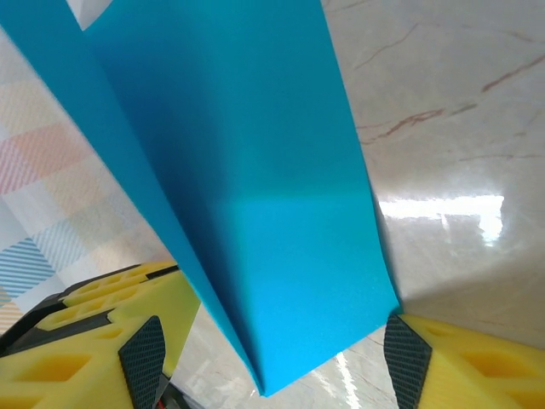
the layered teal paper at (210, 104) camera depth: 96 millimeters
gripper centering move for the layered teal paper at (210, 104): left: 18 millimeters, up: 56 millimeters
